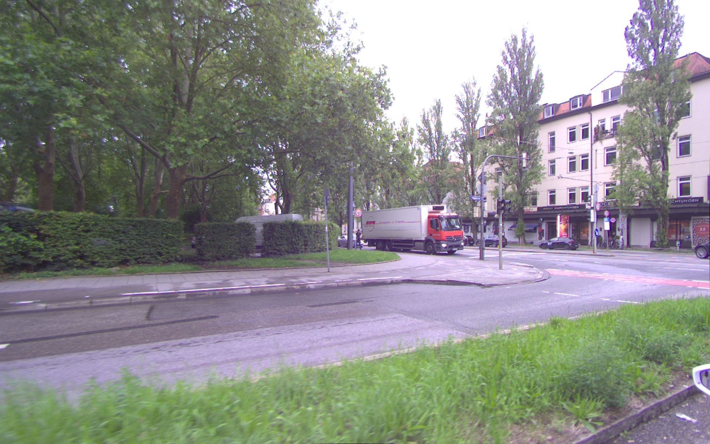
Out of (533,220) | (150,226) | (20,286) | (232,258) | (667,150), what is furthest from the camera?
(533,220)

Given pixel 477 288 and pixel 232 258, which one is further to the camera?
pixel 232 258

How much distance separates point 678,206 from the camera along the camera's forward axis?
130ft

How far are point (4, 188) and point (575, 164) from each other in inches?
2712

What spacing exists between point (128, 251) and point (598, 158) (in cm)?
5281

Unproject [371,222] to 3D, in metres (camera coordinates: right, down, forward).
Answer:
(1.27, -0.15, 34.36)

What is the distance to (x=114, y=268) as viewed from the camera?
11245mm

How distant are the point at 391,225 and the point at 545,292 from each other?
22511 millimetres

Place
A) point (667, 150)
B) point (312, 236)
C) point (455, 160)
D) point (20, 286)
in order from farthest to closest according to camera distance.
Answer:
point (455, 160) → point (667, 150) → point (312, 236) → point (20, 286)

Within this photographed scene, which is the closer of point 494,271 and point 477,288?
point 477,288

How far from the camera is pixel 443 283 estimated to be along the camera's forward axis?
10.9m

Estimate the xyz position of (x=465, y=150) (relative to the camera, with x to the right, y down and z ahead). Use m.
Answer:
(17.26, -11.41, 58.21)

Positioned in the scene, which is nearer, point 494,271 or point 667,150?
point 494,271

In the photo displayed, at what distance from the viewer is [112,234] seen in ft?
38.1

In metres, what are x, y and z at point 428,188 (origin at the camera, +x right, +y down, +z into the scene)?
(13.08, -6.37, 66.95)

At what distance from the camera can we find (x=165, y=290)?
28.2 ft

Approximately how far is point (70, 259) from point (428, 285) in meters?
10.8

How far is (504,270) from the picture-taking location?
13.9m

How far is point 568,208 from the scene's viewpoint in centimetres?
5035

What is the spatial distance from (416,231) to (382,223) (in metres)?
4.75

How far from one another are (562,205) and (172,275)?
53.1 meters

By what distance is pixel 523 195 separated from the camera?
50859mm

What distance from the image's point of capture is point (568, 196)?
5362 centimetres
